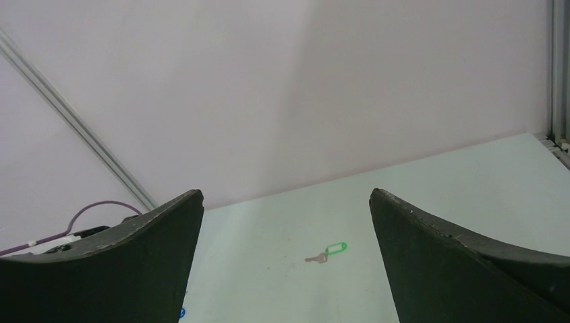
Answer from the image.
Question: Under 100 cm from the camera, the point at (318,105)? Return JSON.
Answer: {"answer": true}

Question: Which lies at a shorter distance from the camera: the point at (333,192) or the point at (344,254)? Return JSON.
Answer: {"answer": "point at (344,254)"}

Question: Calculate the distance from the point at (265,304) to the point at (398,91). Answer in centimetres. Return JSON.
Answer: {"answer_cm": 54.2}

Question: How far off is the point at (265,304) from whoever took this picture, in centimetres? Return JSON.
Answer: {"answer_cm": 58.8}

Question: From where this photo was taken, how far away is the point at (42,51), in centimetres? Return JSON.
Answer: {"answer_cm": 76.1}

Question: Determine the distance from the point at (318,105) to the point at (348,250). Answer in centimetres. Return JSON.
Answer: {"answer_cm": 34.4}

